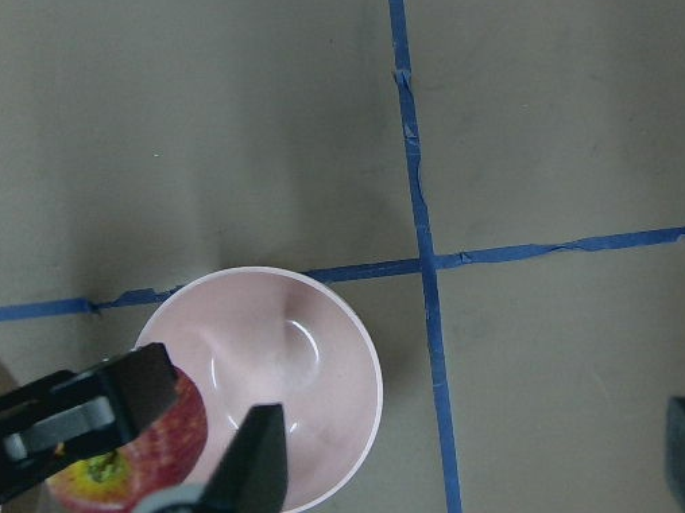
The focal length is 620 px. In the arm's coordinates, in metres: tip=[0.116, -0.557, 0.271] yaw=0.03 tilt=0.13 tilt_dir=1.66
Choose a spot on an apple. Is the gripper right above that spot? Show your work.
Apple: pixel (108, 482)
Where the gripper would land: (447, 288)
Gap right in the image: about -0.156 m
Gap up in the image: about -0.065 m
Image right, in the arm's axes = (cos(yaw), sin(yaw)) = (cos(0.03), sin(0.03)) = (1.000, 0.030)
Image up, in the arm's axes = (-sin(yaw), cos(yaw)) = (-0.030, 1.000)
Move = gap right * image right + gap up * image up = -0.156 * (1.000, 0.030) + (-0.065) * (-0.030, 1.000) = (-0.154, -0.070) m
Goal = tip + move = (0.116, -0.557) + (-0.154, -0.070) = (-0.038, -0.627) m
Distance to move = sqrt((-0.154)^2 + (-0.070)^2) = 0.169 m
Lined up (within 0.02 m)? 0.169 >= 0.02, so no
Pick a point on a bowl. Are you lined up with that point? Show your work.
Bowl: pixel (258, 334)
Where the gripper would land: (447, 288)
Gap right in the image: about -0.131 m
Gap up in the image: about -0.030 m
Image right, in the arm's axes = (cos(yaw), sin(yaw)) = (cos(0.03), sin(0.03)) = (1.000, 0.030)
Image up, in the arm's axes = (-sin(yaw), cos(yaw)) = (-0.030, 1.000)
Move = gap right * image right + gap up * image up = -0.131 * (1.000, 0.030) + (-0.030) * (-0.030, 1.000) = (-0.130, -0.034) m
Goal = tip + move = (0.116, -0.557) + (-0.130, -0.034) = (-0.014, -0.591) m
Distance to move = sqrt((-0.130)^2 + (-0.034)^2) = 0.134 m
Lined up (within 0.02 m)? 0.134 >= 0.02, so no
